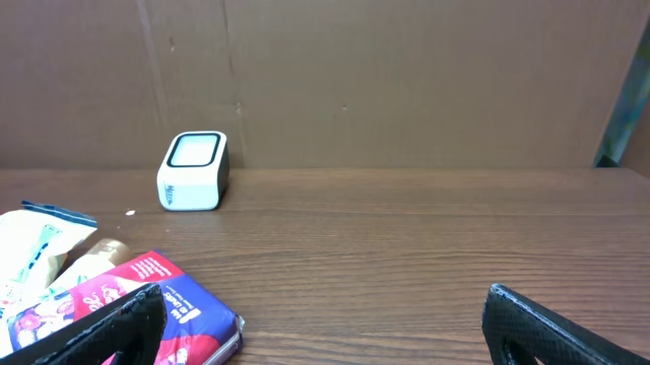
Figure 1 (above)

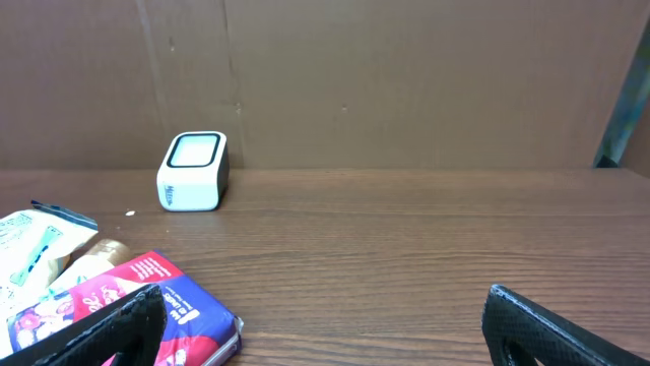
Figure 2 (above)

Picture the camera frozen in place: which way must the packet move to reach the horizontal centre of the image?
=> Right.
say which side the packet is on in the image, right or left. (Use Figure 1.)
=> Left.
